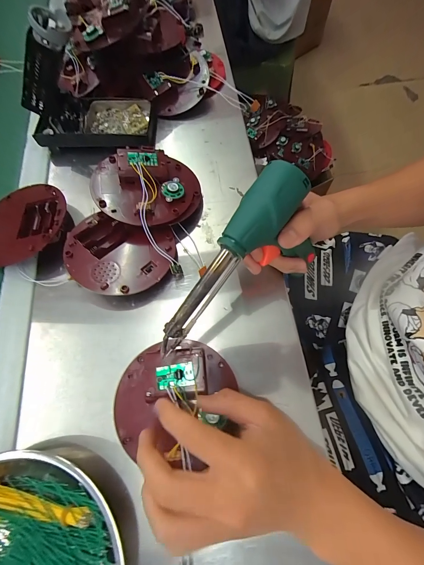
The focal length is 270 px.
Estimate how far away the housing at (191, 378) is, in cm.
26.0
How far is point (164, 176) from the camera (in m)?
0.315
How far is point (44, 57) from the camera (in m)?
0.305
